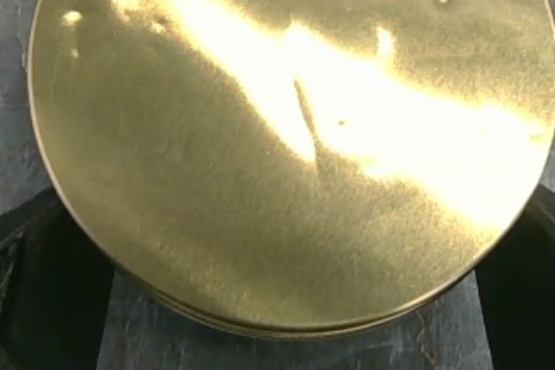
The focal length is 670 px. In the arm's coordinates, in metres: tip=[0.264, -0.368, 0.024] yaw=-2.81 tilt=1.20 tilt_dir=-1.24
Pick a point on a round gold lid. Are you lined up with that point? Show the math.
Round gold lid: at (297, 55)
Spot straight below the gripper: (297, 171)
Offset right in the image ≈ 0.001 m
Offset up in the image ≈ 0.007 m
Image right, in the arm's axes = (cos(yaw), sin(yaw)) = (cos(-2.81), sin(-2.81)) = (-0.946, -0.326)
Image up, in the arm's axes = (-sin(yaw), cos(yaw)) = (0.326, -0.946)
Move = offset right · image right + offset up · image up = 0.001 · (-0.946, -0.326) + 0.007 · (0.326, -0.946) = (0.001, -0.007) m
Target = tip + move = (0.264, -0.368) + (0.001, -0.007) = (0.265, -0.375) m
Length of the move = √(0.001² + (-0.007)²) = 0.007 m
Lined up (within 0.02 m)? 0.007 < 0.02, so yes
